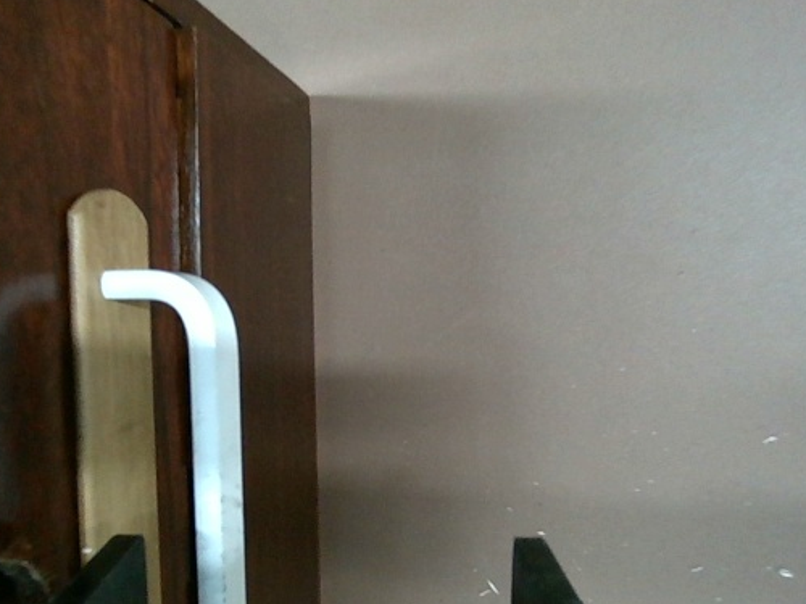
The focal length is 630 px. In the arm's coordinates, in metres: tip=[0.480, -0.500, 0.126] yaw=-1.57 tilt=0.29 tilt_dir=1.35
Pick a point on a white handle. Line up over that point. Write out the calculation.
White handle: at (207, 318)
Spot straight below the gripper: (427, 456)
Error right in the image ≈ -0.023 m
Error up in the image ≈ 0.067 m
Image right, in the arm's axes = (cos(yaw), sin(yaw)) = (cos(-1.57), sin(-1.57)) = (0.001, -1.000)
Image up, in the arm's axes = (-sin(yaw), cos(yaw)) = (1.000, 0.001)
Move = error right × image right + error up × image up = -0.023 × (0.001, -1.000) + 0.067 × (1.000, 0.001) = (0.067, 0.023) m
New position = tip + move = (0.480, -0.500) + (0.067, 0.023) = (0.547, -0.477) m
Distance to move = √(0.067² + 0.023²) = 0.071 m
Lined up to begin with (within 0.02 m)? 0.071 ≥ 0.02, so no
